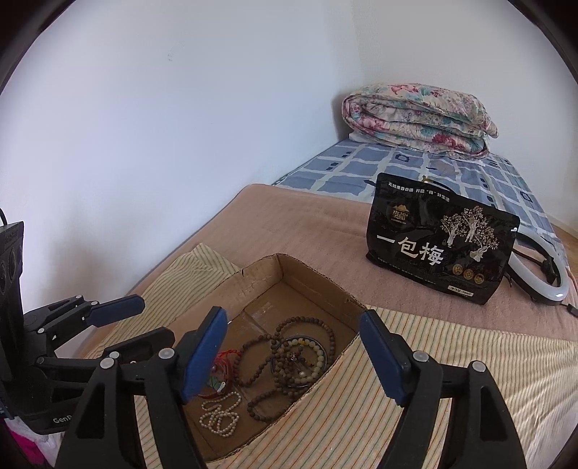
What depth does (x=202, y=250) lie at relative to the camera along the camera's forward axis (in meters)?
0.442

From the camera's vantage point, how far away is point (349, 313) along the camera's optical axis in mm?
261

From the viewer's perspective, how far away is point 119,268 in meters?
0.376

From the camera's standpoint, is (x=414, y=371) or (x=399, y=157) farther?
(x=399, y=157)

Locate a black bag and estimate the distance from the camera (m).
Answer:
(440, 248), 0.273 m

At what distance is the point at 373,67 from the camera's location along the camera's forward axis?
3.177 feet

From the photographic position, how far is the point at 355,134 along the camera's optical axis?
0.940m

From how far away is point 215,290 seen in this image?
0.283 meters

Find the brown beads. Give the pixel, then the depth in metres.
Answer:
(289, 346), 0.259 metres

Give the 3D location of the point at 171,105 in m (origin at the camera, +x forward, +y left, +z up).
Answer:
(0.353, 0.257, 0.313)

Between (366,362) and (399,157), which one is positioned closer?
(366,362)

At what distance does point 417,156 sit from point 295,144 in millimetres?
517

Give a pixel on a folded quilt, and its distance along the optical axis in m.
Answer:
(415, 115), 0.726 m

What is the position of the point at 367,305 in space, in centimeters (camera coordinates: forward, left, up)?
(29.6, -10.9, -7.8)

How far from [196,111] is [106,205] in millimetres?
291

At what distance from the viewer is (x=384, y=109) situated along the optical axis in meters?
0.781

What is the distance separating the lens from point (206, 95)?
0.408m

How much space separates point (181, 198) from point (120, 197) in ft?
0.508

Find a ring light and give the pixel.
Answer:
(542, 288)

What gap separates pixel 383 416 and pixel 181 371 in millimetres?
231

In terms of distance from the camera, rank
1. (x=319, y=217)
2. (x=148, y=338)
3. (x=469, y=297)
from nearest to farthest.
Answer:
(x=148, y=338) < (x=469, y=297) < (x=319, y=217)
